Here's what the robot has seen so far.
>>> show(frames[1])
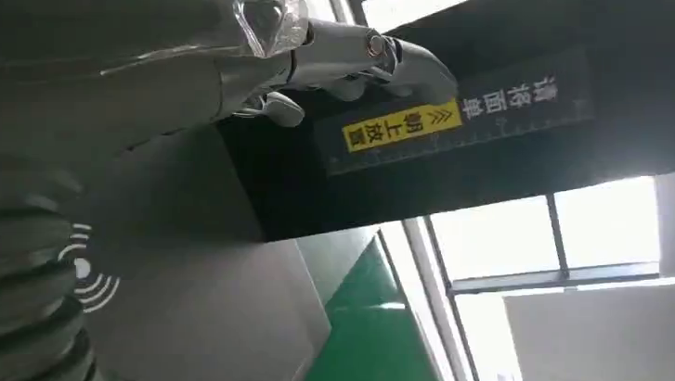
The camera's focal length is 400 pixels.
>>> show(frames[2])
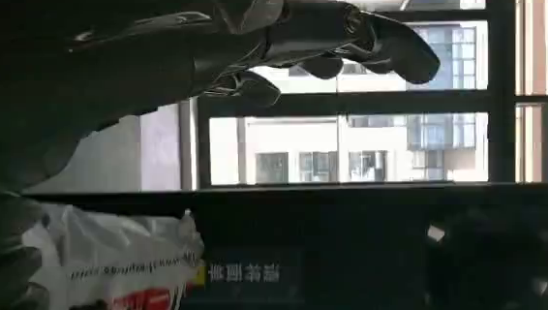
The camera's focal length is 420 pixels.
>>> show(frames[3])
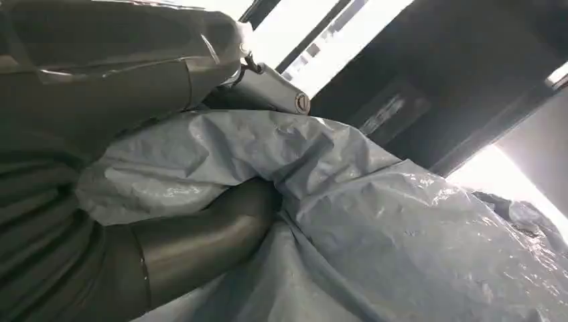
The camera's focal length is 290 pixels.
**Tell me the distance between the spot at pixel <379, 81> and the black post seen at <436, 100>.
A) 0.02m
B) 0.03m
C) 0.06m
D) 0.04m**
C)

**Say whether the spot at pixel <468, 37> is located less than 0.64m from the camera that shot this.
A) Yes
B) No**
A)

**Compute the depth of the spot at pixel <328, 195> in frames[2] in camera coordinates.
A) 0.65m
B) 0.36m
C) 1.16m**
B)

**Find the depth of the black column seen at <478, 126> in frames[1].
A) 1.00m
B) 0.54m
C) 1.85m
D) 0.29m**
D)

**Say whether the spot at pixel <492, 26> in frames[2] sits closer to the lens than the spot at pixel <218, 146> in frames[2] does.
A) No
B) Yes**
B)

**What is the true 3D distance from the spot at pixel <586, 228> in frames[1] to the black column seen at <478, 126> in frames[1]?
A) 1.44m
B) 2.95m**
B)

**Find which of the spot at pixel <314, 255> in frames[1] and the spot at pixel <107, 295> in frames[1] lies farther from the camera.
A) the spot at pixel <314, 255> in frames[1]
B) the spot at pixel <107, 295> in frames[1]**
A)

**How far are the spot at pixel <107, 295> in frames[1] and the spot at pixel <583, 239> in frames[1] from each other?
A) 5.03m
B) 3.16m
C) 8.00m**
B)

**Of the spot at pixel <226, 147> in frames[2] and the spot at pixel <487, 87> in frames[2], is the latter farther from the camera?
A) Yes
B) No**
B)

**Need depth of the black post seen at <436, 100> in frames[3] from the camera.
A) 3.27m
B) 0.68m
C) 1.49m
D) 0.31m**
D)

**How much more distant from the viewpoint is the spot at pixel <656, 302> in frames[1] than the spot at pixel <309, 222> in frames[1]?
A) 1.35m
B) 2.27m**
B)

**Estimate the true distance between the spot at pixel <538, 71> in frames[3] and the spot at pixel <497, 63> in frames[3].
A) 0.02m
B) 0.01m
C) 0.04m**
C)

